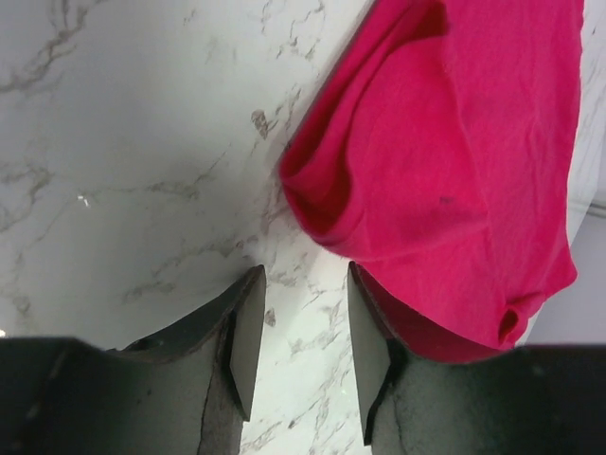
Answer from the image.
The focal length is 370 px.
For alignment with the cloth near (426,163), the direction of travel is right.
